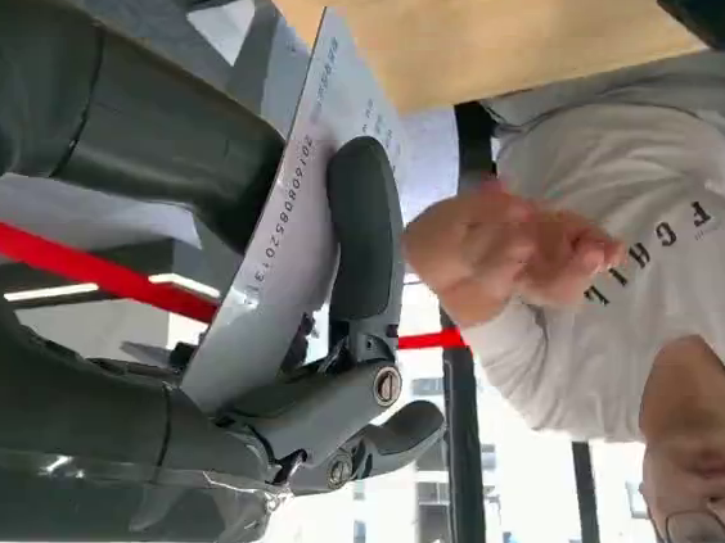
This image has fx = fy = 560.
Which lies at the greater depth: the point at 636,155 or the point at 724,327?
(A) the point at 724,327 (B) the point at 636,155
B
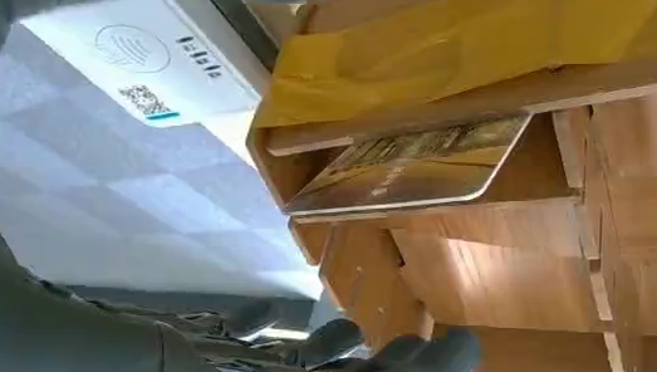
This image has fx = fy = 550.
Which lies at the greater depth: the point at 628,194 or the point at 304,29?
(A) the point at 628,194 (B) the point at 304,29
B
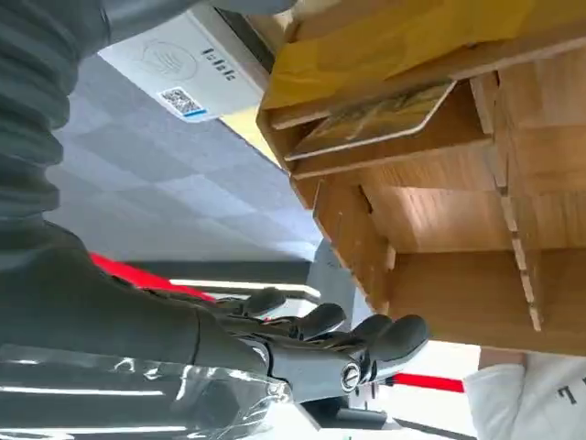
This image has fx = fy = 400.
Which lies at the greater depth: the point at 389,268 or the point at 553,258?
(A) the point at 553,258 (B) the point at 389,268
B
